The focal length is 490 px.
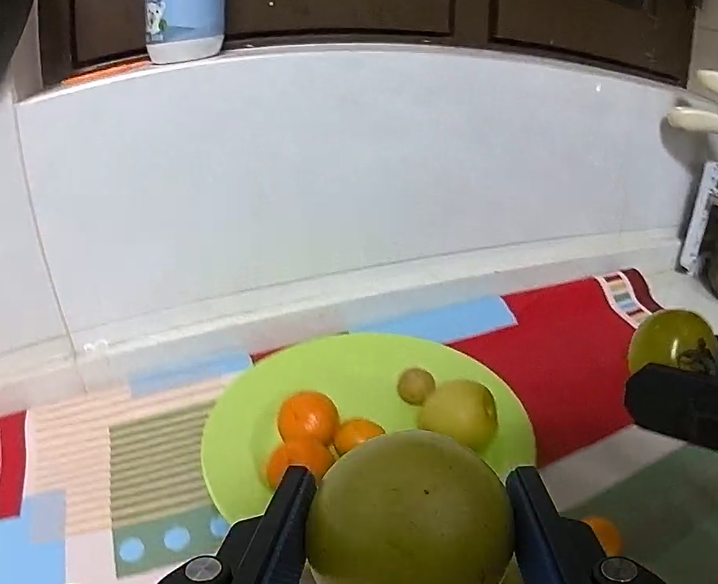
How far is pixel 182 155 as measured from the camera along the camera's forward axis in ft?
1.068

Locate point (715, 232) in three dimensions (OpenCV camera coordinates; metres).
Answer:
(0.455, -0.093, 0.506)

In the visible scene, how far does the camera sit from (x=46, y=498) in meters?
0.270

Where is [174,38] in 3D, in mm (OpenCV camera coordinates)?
(-132, -180, 293)

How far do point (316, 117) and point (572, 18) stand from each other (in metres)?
0.329

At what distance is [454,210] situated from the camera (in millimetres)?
433

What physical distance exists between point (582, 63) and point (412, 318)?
0.351 m

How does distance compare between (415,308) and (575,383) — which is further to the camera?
(415,308)

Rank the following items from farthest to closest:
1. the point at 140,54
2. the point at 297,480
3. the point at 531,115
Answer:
the point at 531,115, the point at 140,54, the point at 297,480

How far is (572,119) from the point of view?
43.0 cm

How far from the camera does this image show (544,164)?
0.443 m

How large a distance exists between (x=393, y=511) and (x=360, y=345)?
0.309m

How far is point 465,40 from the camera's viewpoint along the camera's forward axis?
1.393 feet

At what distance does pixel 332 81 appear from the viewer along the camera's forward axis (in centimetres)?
34.0

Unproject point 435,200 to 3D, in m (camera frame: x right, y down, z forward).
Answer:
(0.066, -0.082, 0.422)

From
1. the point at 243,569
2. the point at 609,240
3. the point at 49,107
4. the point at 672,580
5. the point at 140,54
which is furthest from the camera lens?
the point at 609,240

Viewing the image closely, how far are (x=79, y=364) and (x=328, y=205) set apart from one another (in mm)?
239

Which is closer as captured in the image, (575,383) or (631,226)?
(575,383)

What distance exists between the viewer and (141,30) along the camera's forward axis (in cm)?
32.3

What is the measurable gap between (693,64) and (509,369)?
1.800ft

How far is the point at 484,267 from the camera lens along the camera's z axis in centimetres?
46.0

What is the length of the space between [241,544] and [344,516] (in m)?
0.021

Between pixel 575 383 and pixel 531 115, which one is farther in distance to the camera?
pixel 531 115
